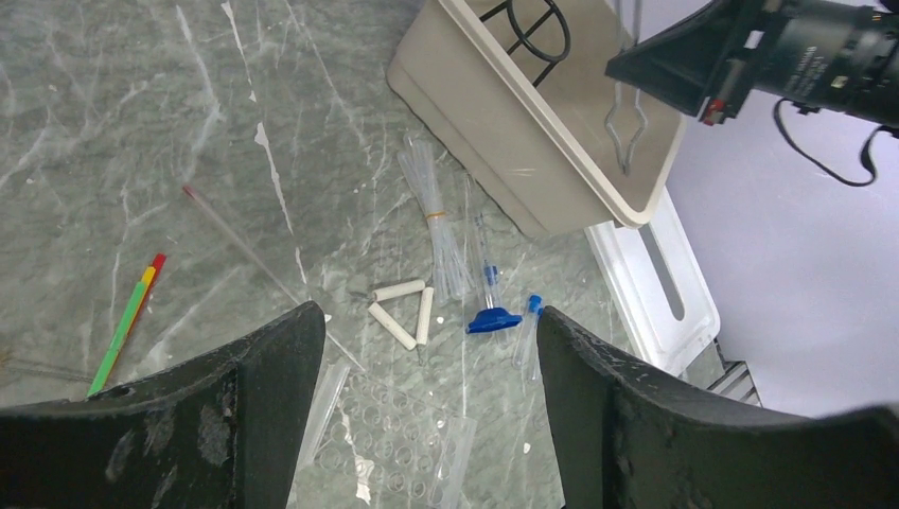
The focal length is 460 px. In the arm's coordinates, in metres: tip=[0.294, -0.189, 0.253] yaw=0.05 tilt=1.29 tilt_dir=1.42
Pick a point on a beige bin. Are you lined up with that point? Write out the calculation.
Beige bin: at (523, 133)
Going straight down, the gripper lands at: (260, 369)
Gap right in the picture ~ 0.167 m
Gap up in the picture ~ 0.204 m
Picture right, in the arm's axes = (cos(yaw), sin(yaw)) = (cos(0.05), sin(0.05)) = (0.999, 0.050)
Picture up, in the arm's axes = (-sin(yaw), cos(yaw)) = (-0.050, 0.999)
Move = gap right * picture right + gap up * picture up = 0.167 * (0.999, 0.050) + 0.204 * (-0.050, 0.999) = (0.157, 0.212) m
Target = tip + move = (0.294, -0.189) + (0.157, 0.212) = (0.451, 0.023) m
Length of the move = sqrt(0.157**2 + 0.212**2) = 0.264 m
Lined up (within 0.02 m)? 0.264 >= 0.02, so no
